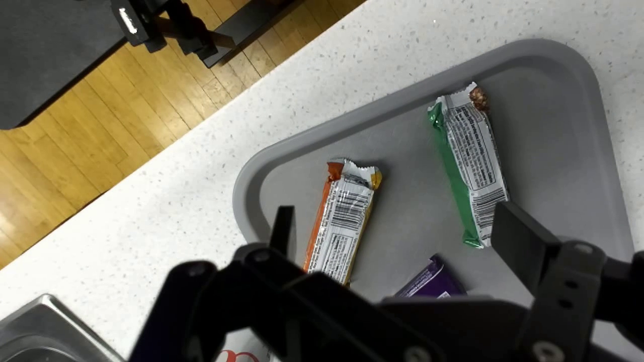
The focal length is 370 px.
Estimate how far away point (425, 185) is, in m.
0.319
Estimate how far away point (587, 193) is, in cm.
31.2
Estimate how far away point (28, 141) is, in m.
1.236
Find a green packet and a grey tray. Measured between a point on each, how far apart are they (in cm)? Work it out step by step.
Green packet: pixel (459, 121), depth: about 28.2 cm
Grey tray: pixel (533, 74), depth: about 28.7 cm
Difference in the image plane: about 7.0 cm
Depth difference = 28.7 - 28.2 = 0.5 cm
Distance = sqrt(difference in the image plane^2 + depth difference^2) = sqrt(7.0^2 + 0.5^2) = 7.0 cm
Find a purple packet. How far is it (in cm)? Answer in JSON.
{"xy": [434, 283], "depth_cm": 32.8}
